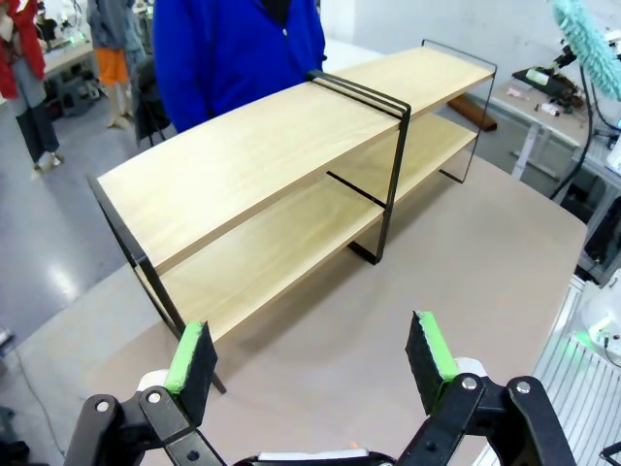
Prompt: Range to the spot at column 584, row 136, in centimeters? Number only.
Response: 141.7

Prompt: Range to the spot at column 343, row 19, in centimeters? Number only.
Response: 318.5

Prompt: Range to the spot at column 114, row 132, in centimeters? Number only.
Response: 285.0

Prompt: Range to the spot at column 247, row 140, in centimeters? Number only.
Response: 44.8

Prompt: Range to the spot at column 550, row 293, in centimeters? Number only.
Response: 67.7

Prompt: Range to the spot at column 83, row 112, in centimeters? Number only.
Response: 327.8

